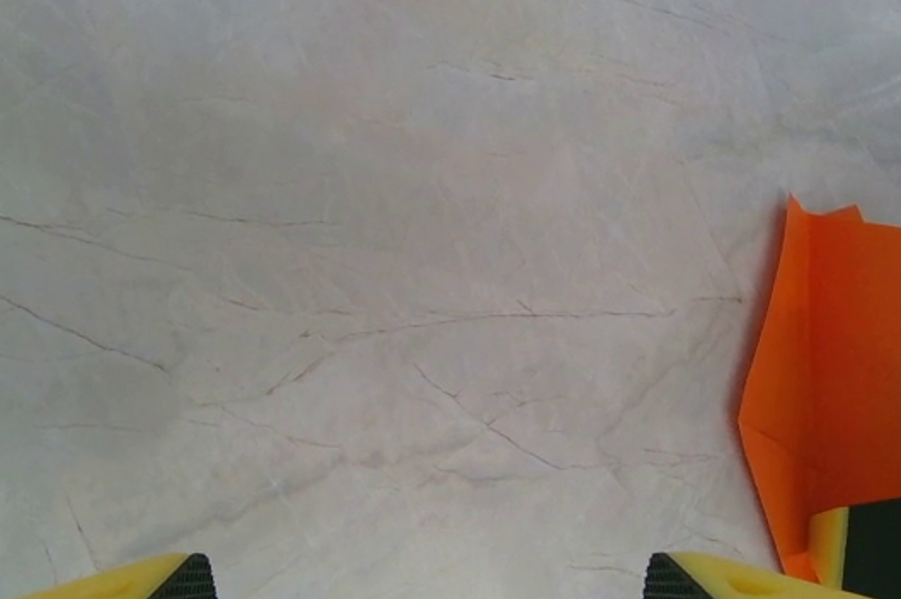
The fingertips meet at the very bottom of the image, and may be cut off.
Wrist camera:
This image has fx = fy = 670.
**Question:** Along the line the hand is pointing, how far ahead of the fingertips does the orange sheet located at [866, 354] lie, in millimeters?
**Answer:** 151

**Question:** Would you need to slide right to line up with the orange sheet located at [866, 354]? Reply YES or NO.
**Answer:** YES

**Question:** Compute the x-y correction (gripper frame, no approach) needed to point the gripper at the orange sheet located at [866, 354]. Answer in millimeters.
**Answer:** right 165, down 43

